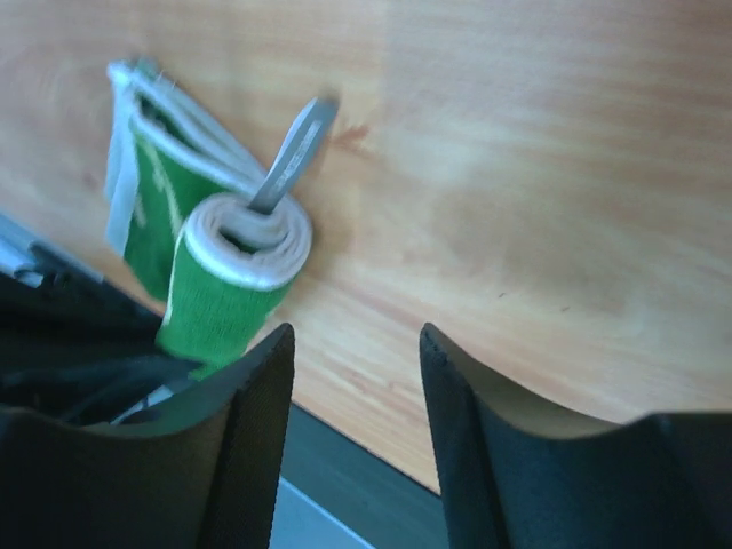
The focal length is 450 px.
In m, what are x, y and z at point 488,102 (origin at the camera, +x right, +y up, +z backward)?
(0.039, 0.052, -0.134)

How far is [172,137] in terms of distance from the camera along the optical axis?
0.725 feet

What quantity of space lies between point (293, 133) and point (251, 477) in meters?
0.139

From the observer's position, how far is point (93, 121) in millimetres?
285

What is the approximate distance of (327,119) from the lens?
0.566ft

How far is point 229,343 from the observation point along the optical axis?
0.224m

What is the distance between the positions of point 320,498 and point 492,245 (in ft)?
0.985

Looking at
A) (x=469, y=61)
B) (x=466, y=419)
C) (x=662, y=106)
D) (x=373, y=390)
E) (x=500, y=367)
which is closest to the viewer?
(x=466, y=419)

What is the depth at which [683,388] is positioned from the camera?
14.2 cm

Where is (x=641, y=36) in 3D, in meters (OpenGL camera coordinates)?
(0.067, 0.057, -0.105)

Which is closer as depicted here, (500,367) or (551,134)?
(551,134)

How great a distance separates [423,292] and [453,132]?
0.070 meters

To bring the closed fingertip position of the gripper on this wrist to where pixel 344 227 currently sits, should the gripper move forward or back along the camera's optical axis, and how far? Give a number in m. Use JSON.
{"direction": "forward", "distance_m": 0.048}

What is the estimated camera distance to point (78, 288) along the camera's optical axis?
450 millimetres

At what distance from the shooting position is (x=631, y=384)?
0.500ft

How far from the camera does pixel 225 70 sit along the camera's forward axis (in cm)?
19.2

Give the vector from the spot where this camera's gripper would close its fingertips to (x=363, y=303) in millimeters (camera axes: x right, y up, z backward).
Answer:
(2, 5, -68)

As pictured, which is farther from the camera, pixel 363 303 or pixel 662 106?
pixel 363 303

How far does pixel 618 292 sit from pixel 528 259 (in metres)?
0.029

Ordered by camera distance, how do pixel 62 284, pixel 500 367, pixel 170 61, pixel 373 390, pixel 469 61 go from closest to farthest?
pixel 469 61 → pixel 500 367 → pixel 170 61 → pixel 373 390 → pixel 62 284

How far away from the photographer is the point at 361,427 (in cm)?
27.8

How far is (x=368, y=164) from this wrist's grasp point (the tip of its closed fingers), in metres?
0.067

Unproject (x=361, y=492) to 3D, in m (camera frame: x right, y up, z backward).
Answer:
(0.001, -0.159, -0.318)

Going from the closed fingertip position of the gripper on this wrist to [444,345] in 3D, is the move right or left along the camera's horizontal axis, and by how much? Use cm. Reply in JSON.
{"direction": "right", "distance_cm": 2.3}

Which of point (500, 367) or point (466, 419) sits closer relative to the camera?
point (466, 419)

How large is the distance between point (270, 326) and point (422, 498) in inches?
5.63

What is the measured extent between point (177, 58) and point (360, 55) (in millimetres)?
106
